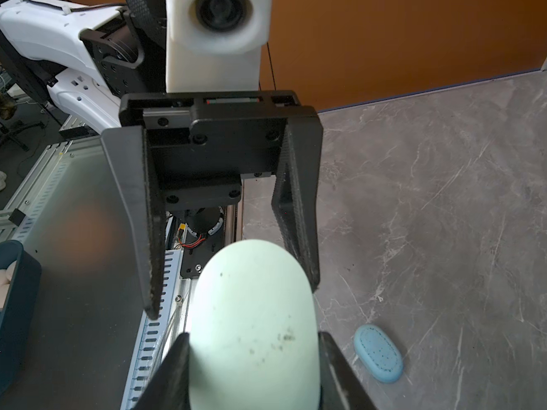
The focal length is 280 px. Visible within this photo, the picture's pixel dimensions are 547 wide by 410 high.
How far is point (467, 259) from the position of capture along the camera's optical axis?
40.6 centimetres

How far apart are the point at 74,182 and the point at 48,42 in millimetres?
492

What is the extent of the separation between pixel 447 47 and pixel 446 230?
40.4 cm

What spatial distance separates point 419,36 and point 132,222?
2.225 feet

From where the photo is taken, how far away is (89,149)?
0.718 m

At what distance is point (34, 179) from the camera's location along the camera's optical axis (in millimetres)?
685

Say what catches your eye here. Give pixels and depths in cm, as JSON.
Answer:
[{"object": "mint case", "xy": [255, 334], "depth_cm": 8.3}]

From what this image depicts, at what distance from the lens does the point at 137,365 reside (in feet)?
1.286

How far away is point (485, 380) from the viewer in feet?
1.086

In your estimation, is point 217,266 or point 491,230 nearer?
point 217,266

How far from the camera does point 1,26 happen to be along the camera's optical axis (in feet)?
0.911

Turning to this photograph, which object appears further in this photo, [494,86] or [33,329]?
[494,86]

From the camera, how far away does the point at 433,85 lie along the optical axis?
66.7 cm

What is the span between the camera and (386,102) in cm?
62.7

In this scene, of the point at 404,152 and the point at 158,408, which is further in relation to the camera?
the point at 404,152

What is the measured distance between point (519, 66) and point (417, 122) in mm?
305

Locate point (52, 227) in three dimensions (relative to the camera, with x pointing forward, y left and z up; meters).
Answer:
(0.573, 0.474, -0.045)

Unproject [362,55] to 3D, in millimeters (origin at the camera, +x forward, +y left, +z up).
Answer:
(605, -192, 306)
